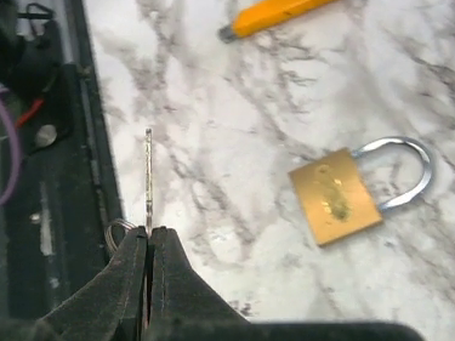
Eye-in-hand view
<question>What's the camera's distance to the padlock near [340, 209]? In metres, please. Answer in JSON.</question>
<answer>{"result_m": 0.36}</answer>
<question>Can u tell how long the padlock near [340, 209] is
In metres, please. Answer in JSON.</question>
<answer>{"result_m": 0.10}</answer>
